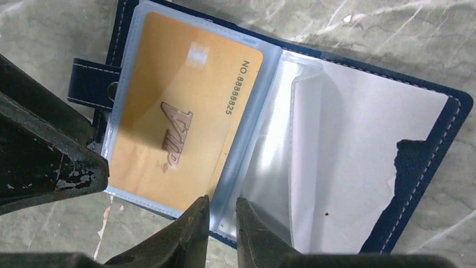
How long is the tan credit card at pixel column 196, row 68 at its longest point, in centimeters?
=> Around 8.5 cm, longest side.
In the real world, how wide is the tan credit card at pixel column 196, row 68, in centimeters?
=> I'd say 5.4 cm.
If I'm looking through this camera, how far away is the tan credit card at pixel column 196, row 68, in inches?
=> Roughly 5.3 in.
